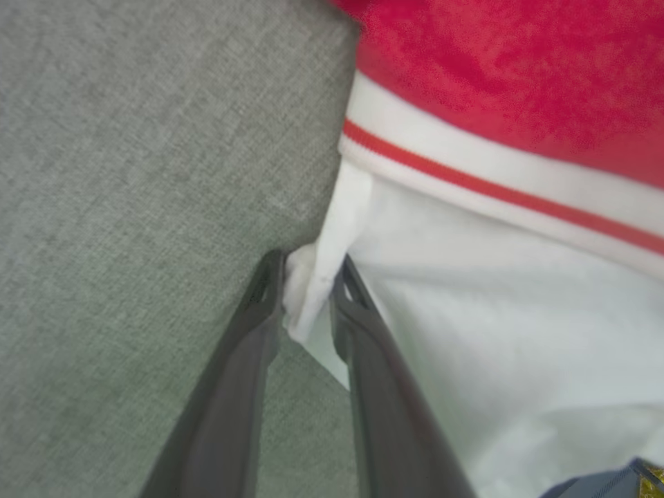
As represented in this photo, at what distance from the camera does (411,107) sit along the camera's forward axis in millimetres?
79

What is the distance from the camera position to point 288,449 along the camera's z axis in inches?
4.05

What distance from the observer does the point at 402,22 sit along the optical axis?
0.073 m

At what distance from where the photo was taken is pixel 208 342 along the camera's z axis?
88mm

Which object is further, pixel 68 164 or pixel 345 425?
pixel 345 425

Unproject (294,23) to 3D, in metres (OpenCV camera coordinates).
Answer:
(-0.008, -0.052, 0.074)

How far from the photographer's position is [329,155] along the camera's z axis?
0.272 feet

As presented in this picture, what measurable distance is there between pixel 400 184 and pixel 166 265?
0.062 m

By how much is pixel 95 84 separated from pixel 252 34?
38mm

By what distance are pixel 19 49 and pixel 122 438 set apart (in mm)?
104

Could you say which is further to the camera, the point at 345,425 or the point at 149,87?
the point at 345,425

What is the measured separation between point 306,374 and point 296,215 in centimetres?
4.6

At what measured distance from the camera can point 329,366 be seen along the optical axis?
0.322ft

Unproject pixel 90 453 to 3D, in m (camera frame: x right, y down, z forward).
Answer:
(-0.070, 0.060, 0.090)

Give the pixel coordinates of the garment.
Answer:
(541, 331)

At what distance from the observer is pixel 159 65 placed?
0.232ft

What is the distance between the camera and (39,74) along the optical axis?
67mm
